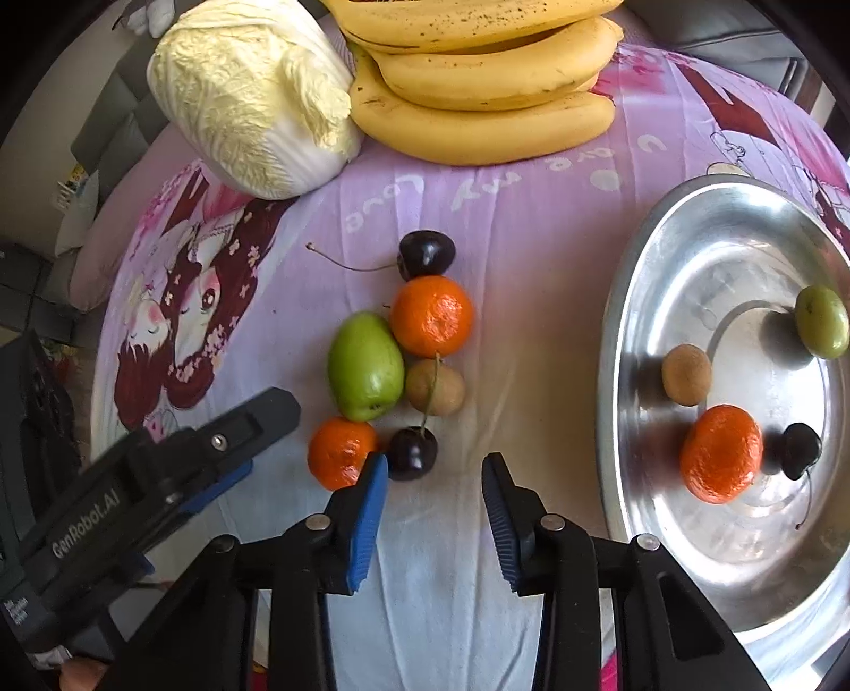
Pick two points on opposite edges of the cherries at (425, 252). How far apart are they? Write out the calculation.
Actual size ≈ 2.9 cm
Opposite edges: (396, 259), (455, 247)
Apparent size = √((455 − 396)² + (259 − 247)²) = 60 px
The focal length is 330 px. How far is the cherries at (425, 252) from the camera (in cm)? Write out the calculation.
Depth = focal length × actual size ÷ apparent size = 330 × 2.9 ÷ 60 = 15.9 cm
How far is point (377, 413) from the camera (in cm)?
14.3
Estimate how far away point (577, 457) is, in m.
0.129
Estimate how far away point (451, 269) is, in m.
0.162
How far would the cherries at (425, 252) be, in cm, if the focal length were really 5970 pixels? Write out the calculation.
Depth = focal length × actual size ÷ apparent size = 5970 × 2.9 ÷ 60 = 288.6 cm
